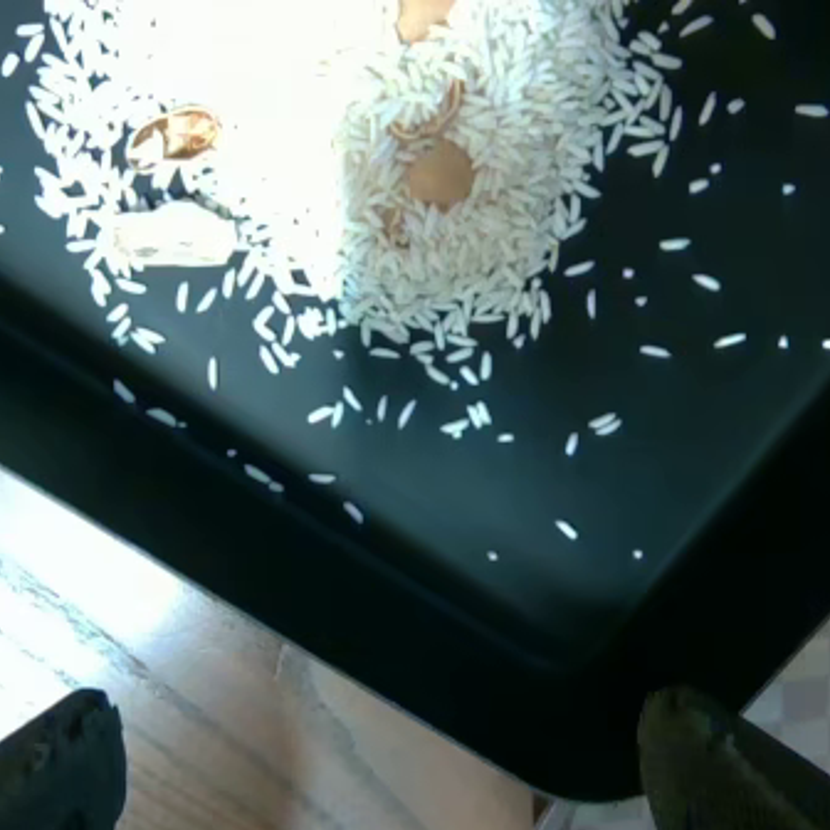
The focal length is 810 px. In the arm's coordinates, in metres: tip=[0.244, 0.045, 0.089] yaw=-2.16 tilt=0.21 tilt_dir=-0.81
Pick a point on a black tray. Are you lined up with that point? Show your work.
Black tray: at (762, 492)
Spot straight below the gripper: (353, 482)
Gap right in the image ~ 0.097 m
Gap up in the image ~ -0.001 m
Image right, in the arm's axes = (cos(yaw), sin(yaw)) = (cos(-2.16), sin(-2.16)) = (-0.556, -0.831)
Image up, in the arm's axes = (-sin(yaw), cos(yaw)) = (0.831, -0.556)
Move = gap right * image right + gap up * image up = 0.097 * (-0.556, -0.831) + (-0.001) * (0.831, -0.556) = (-0.055, -0.080) m
Goal = tip + move = (0.244, 0.045) + (-0.055, -0.080) = (0.189, -0.035) m
Distance to move = sqrt((-0.055)**2 + (-0.080)**2) = 0.097 m
Lined up (within 0.02 m)? 0.097 >= 0.02, so no
